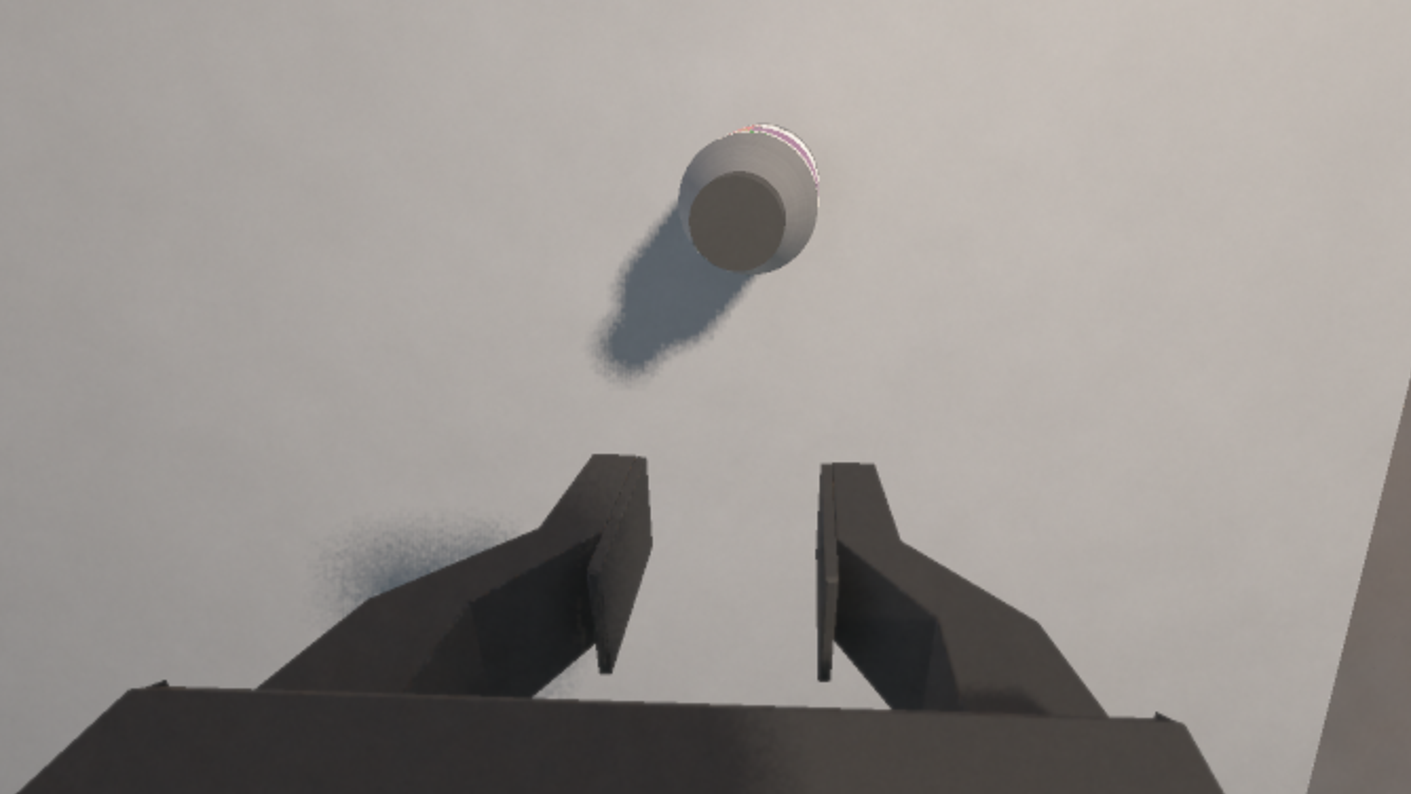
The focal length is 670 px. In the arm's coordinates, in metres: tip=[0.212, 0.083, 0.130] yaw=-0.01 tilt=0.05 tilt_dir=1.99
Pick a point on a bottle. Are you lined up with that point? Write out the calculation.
Bottle: pixel (746, 203)
Where the gripper would land: (790, 238)
Offset right in the picture ≈ -0.010 m
Offset up in the picture ≈ 0.034 m
Picture right, in the arm's axes = (cos(yaw), sin(yaw)) = (cos(-0.01), sin(-0.01)) = (1.000, -0.010)
Picture up, in the arm's axes = (-sin(yaw), cos(yaw)) = (0.010, 1.000)
Move = offset right × picture right + offset up × picture up = -0.010 × (1.000, -0.010) + 0.034 × (0.010, 1.000) = (-0.010, 0.034) m
Target = tip + move = (0.212, 0.083) + (-0.010, 0.034) = (0.202, 0.117) m
Length of the move = √((-0.010)² + 0.034²) = 0.035 m
Lined up (within 0.02 m)? 0.035 ≥ 0.02, so no
